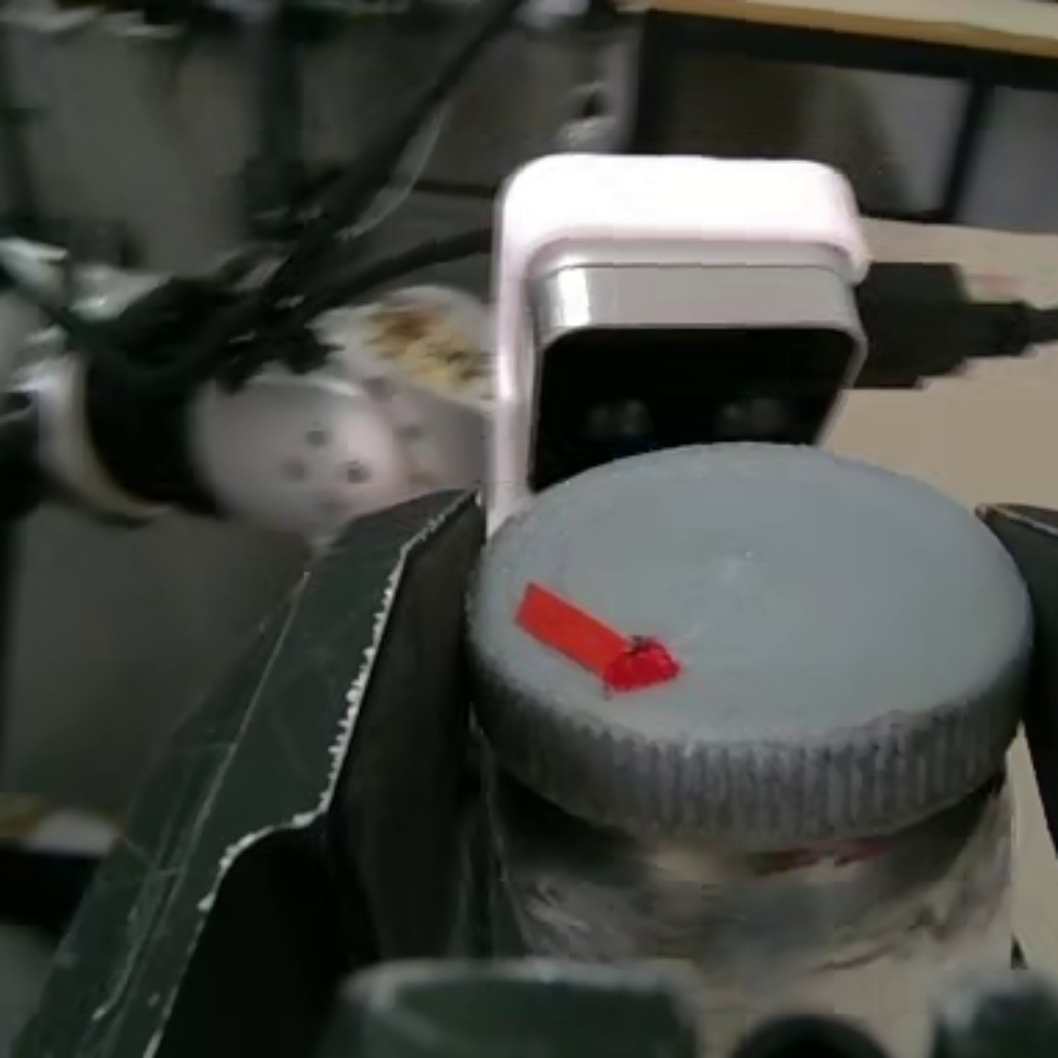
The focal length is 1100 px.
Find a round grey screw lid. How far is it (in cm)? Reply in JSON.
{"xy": [838, 611], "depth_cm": 8.5}
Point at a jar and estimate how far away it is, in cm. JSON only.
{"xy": [772, 819], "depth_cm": 7.4}
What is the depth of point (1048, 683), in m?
0.09
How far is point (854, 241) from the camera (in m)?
0.14
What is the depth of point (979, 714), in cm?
7.9
